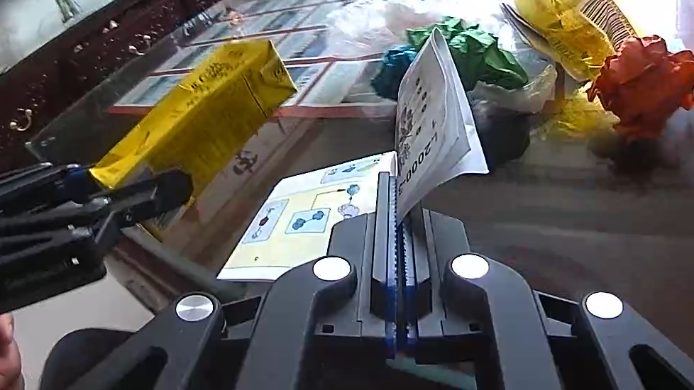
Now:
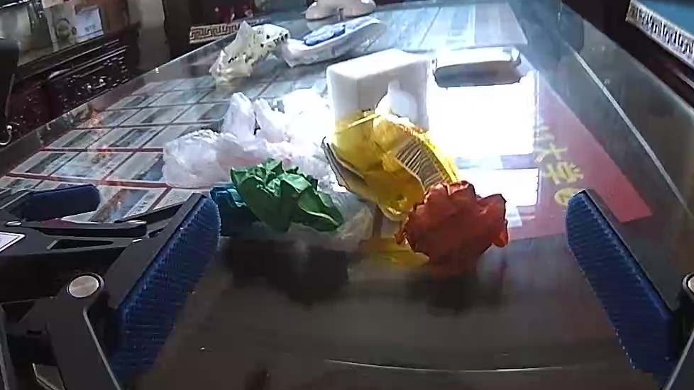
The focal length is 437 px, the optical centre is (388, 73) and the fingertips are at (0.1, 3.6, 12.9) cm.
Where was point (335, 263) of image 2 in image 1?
[516, 126]
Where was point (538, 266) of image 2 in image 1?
out of view
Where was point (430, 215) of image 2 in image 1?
[625, 69]
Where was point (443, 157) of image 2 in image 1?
[625, 15]
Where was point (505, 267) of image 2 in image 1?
[692, 132]
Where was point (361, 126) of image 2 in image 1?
out of view
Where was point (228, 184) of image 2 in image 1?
[403, 46]
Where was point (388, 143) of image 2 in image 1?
out of view
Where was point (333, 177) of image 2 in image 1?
[513, 36]
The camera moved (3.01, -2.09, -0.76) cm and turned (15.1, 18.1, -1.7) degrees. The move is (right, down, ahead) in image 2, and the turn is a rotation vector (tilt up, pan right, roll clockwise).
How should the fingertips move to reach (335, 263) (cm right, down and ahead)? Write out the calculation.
In image 1: (516, 126)
Lens distortion: too large to triangulate
Depth: about 26.1 cm
Right of the camera: about -3.5 cm
Down from the camera: about 12.2 cm
From the fingertips = (right, down, depth) - fingertips = (-3.5, 12.2, 26.1) - (0.1, 3.6, 12.9) = (-3.6, 8.6, 13.2) cm
Between the fingers? no
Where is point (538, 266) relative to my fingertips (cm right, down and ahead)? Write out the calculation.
In image 1: out of view, so can't triangulate
Depth: about 23.1 cm
Right of the camera: about 8.9 cm
Down from the camera: about 11.5 cm
From the fingertips = (right, down, depth) - fingertips = (8.9, 11.5, 23.1) - (0.1, 3.6, 12.9) = (8.8, 7.9, 10.2) cm
Between the fingers? no
